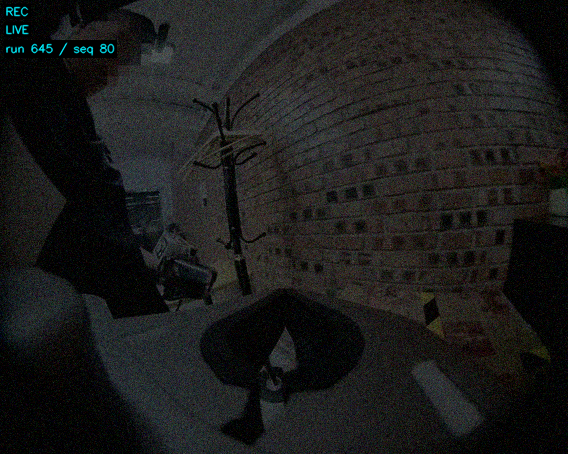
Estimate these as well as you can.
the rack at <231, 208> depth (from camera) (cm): 50.9
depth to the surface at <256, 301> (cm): 8.2
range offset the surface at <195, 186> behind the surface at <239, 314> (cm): 172.4
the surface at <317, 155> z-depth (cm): 51.0
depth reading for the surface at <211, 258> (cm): 159.8
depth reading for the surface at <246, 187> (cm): 86.3
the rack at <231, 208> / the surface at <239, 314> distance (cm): 49.8
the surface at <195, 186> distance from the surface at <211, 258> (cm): 114.4
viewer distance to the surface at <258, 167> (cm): 75.7
